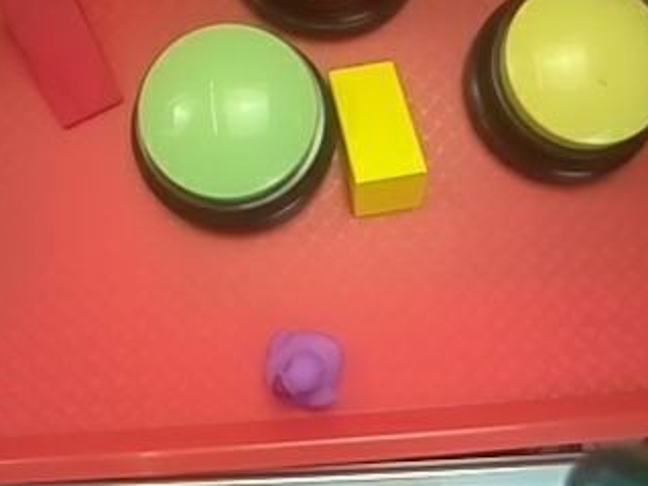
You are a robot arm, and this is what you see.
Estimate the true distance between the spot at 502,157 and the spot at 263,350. roughly 134 millimetres
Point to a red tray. 61,367
